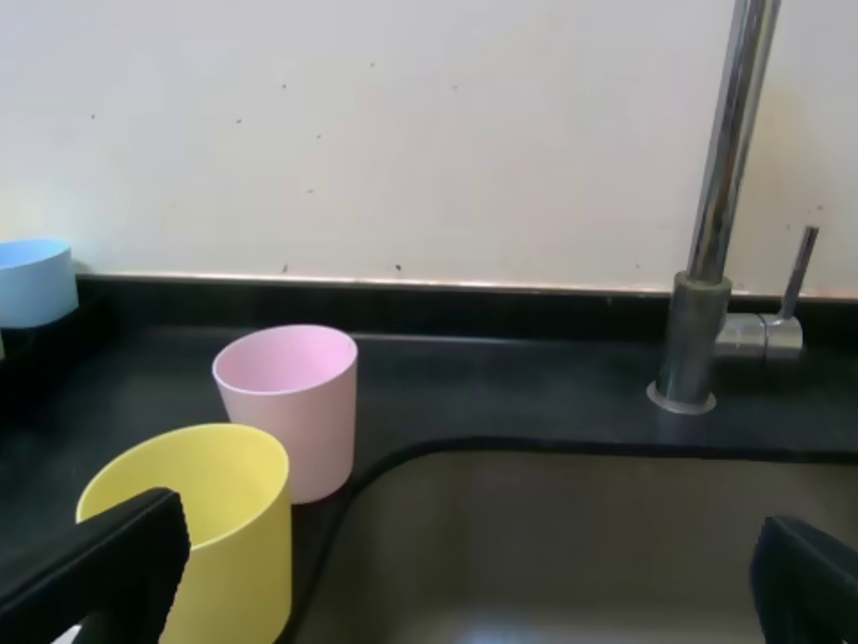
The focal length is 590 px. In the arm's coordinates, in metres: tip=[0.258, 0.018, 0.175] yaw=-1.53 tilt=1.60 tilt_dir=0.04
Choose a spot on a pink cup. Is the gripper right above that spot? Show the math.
Pink cup: pixel (288, 406)
Where the gripper would land: below the picture
Error right in the picture ≈ -0.095 m
Error up in the picture ≈ 0.169 m
Picture right, in the arm's axes = (cos(yaw), sin(yaw)) = (cos(-1.53), sin(-1.53)) = (0.041, -0.999)
Picture up, in the arm's axes = (-sin(yaw), cos(yaw)) = (0.999, 0.041)
Move = error right × picture right + error up × picture up = -0.095 × (0.041, -0.999) + 0.169 × (0.999, 0.041) = (0.165, 0.102) m
Goal = tip + move = (0.258, 0.018) + (0.165, 0.102) = (0.423, 0.120) m
Distance to move = √(0.165² + 0.102²) = 0.194 m
Lined up (within 0.02 m)? 0.194 ≥ 0.02, so no
